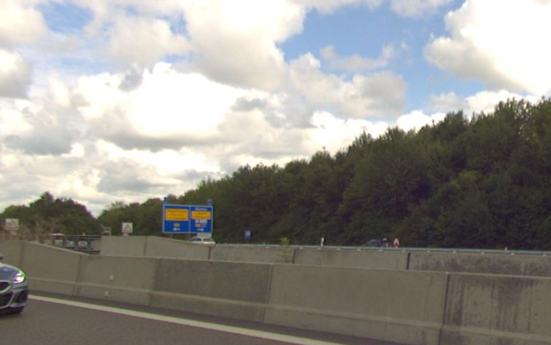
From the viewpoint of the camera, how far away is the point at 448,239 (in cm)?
6762

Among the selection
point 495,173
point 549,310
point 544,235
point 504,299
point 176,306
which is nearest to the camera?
point 549,310

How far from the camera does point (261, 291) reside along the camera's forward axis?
10.7m

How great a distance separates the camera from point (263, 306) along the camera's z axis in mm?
10558

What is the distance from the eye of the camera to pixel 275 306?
10.4 metres

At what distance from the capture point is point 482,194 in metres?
67.7

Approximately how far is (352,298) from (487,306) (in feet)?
7.42

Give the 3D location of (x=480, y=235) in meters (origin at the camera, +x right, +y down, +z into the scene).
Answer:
(19.99, 5.96, 63.66)

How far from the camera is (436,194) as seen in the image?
254ft

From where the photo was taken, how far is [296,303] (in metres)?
9.93

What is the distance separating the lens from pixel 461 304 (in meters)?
7.55

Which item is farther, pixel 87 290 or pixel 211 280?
pixel 87 290

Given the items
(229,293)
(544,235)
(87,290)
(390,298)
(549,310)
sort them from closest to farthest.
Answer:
(549,310)
(390,298)
(229,293)
(87,290)
(544,235)

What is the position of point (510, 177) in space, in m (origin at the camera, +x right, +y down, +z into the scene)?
(23.81, 0.36, 65.82)

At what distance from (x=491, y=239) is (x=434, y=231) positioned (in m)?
10.3

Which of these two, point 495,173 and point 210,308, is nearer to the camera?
point 210,308

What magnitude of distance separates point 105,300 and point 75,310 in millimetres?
1472

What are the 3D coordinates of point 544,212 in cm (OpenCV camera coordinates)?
(2461, 346, 5862)

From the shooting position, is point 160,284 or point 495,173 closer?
point 160,284

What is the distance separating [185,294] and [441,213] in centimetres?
6218

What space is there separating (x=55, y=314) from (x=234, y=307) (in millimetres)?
3611

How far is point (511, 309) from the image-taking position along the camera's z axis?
694 centimetres

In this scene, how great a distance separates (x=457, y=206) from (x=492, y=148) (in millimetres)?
10226
